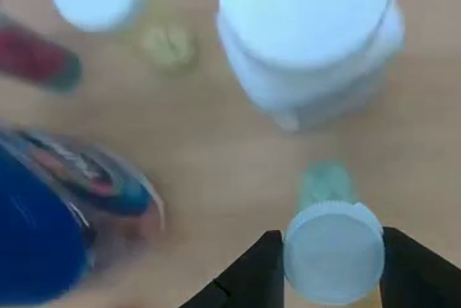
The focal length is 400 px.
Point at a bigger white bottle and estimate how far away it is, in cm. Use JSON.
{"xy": [309, 21], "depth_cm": 8.8}
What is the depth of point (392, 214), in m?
0.169
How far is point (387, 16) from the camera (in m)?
0.107
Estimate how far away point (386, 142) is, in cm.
17.0
